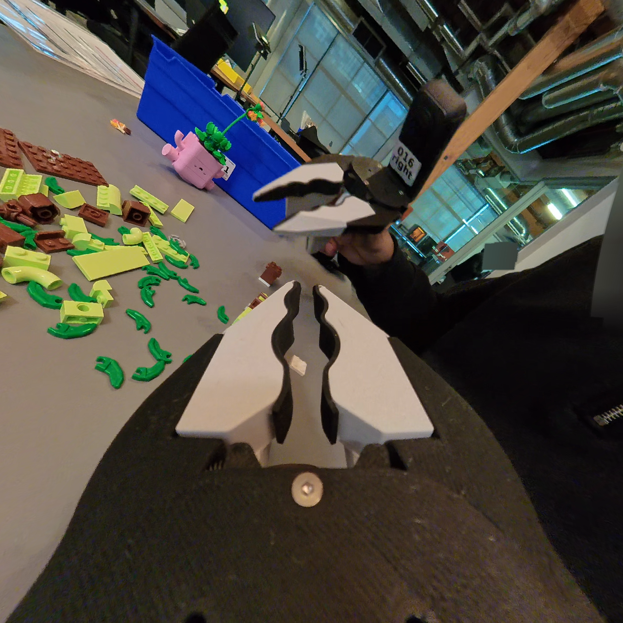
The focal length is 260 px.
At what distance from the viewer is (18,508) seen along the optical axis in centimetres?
8.8

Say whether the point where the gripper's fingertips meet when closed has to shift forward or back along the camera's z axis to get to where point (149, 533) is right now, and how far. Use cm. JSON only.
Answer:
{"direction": "back", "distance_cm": 10.8}

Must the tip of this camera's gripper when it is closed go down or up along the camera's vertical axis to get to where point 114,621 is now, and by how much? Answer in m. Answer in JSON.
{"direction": "down", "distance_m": 0.058}

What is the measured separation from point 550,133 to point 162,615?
4259mm

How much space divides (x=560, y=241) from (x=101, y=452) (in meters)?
3.493

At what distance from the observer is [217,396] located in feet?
0.239

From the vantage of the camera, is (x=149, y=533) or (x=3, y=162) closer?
(x=149, y=533)

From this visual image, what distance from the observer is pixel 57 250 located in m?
0.160

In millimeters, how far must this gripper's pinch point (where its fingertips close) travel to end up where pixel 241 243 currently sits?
233

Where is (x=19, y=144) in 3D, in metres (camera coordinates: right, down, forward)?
(-0.219, -0.125, 0.196)

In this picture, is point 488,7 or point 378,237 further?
point 488,7

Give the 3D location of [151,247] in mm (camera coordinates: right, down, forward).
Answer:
(-132, -53, 215)

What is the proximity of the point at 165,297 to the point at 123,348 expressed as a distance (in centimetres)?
5.7

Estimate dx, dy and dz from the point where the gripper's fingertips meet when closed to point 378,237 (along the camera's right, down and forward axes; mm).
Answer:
(77, -71, 146)

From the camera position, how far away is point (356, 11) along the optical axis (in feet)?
14.750

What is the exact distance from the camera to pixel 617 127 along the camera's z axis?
94.49 inches

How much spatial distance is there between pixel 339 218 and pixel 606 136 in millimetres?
4177

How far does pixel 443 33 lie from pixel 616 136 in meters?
2.339

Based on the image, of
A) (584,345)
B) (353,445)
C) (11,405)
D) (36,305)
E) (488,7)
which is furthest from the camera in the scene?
(488,7)

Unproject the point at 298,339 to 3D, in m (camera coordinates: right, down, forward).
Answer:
(-0.014, 0.031, 0.283)

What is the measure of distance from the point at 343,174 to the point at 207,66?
7.936 ft

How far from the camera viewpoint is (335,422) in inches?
2.85

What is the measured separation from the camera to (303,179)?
237 millimetres

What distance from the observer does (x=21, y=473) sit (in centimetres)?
9.4

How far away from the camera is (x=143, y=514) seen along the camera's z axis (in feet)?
0.154

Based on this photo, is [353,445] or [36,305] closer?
[353,445]

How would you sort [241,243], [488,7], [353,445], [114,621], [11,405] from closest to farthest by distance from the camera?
1. [114,621]
2. [353,445]
3. [11,405]
4. [241,243]
5. [488,7]
